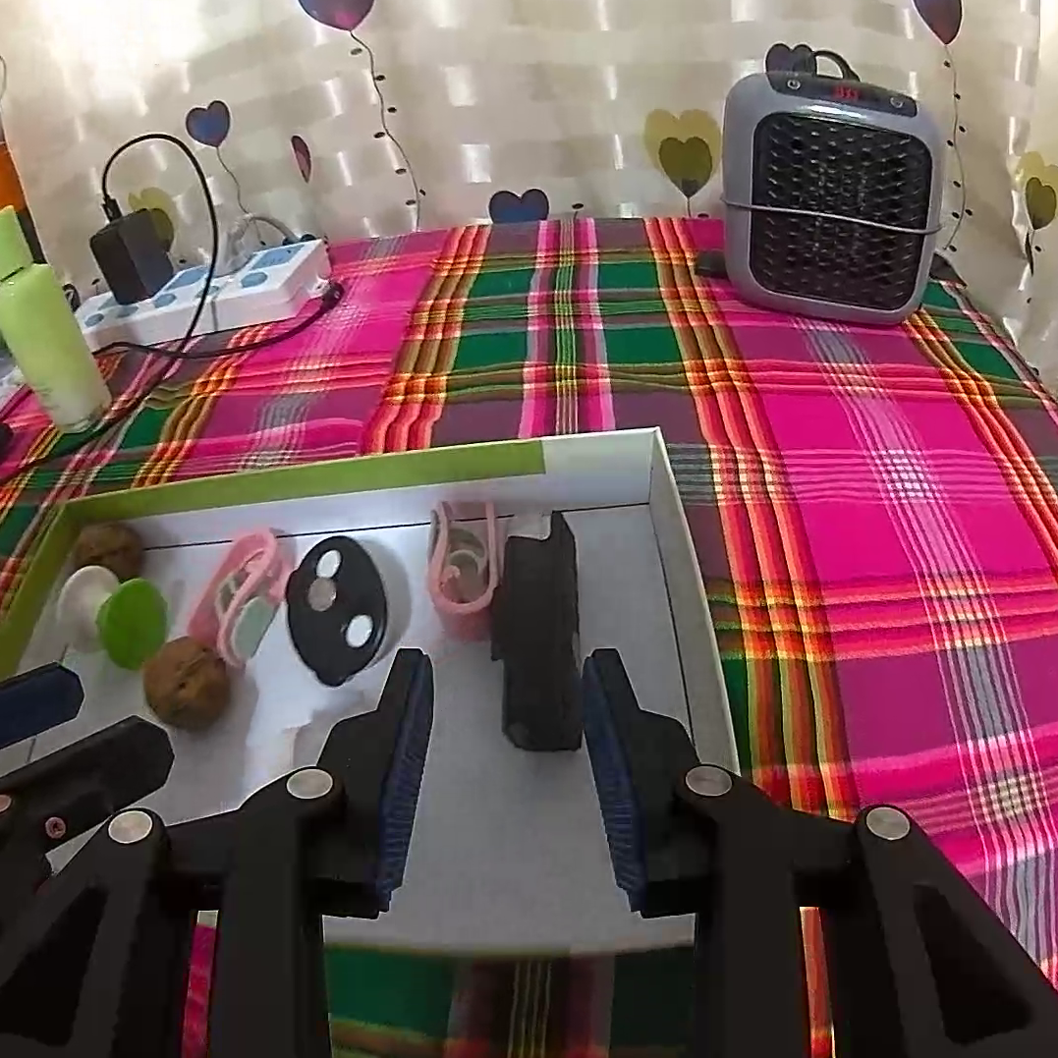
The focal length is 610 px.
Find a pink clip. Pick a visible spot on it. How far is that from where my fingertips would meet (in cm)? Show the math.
Where the fingertips would meet: at (506, 683), depth: about 12.9 cm
Pink clip: at (464, 564), depth: about 18.6 cm
Forward = object depth - fingertip depth = 18.6 - 12.9 = 5.7 cm
Right of the fingertips: about -1.3 cm
Down from the fingertips: about -2.2 cm
Total distance = sqrt(forward^2 + right^2 + down^2) = sqrt(5.7^2 + (-1.3)^2 + (-2.2)^2) = 6.2 cm
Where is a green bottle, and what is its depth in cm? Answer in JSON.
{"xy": [32, 316], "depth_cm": 26.2}
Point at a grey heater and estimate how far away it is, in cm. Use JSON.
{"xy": [835, 170], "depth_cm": 22.1}
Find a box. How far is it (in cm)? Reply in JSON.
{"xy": [507, 865], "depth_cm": 13.8}
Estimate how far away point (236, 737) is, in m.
0.171
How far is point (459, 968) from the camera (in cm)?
12.0
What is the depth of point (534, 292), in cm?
33.7
